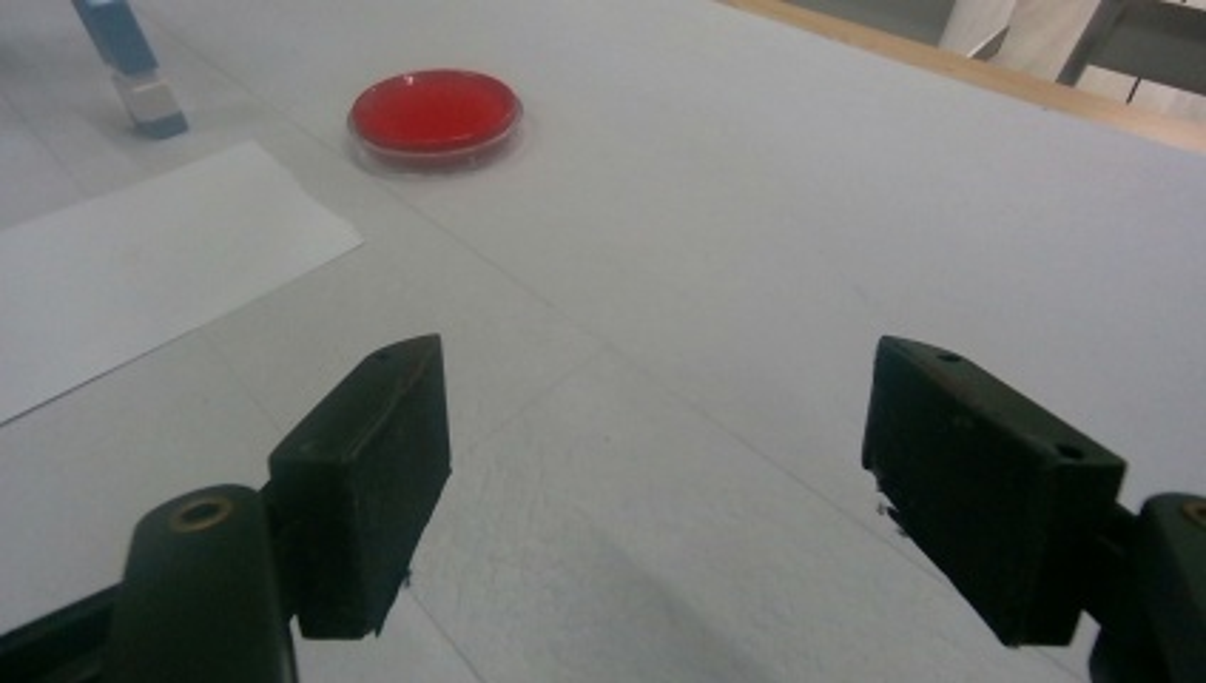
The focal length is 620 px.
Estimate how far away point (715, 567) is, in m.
0.152
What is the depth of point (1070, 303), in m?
0.223
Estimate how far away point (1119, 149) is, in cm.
29.8
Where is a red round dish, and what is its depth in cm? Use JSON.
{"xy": [436, 118], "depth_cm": 28.0}
